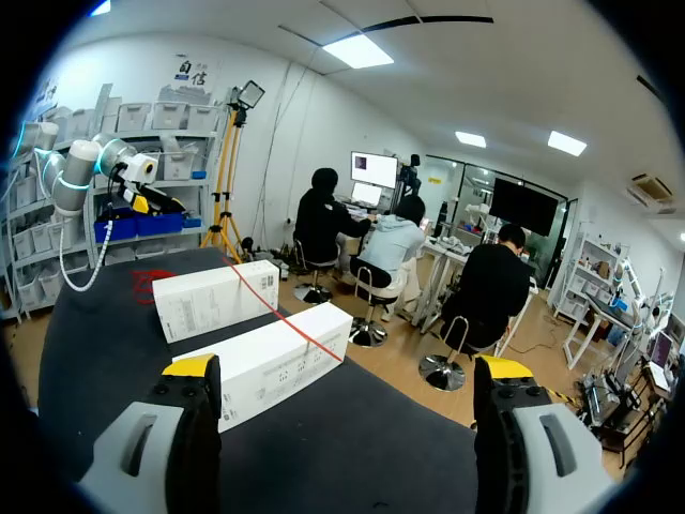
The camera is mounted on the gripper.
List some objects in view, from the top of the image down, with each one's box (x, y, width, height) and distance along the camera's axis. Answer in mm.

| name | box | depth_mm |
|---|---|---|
| white storage bin | [187, 105, 32, 27] | 1270 |
| yellow tripod | [201, 107, 45, 156] | 1765 |
| computer monitor | [351, 152, 46, 36] | 2341 |
| black television | [489, 178, 70, 59] | 1403 |
| computer monitor | [352, 182, 30, 25] | 2550 |
| black stool | [293, 239, 44, 65] | 2126 |
| black stool | [349, 257, 49, 91] | 1379 |
| white cardboard box | [153, 261, 125, 83] | 343 |
| white cardboard box | [173, 303, 180, 130] | 238 |

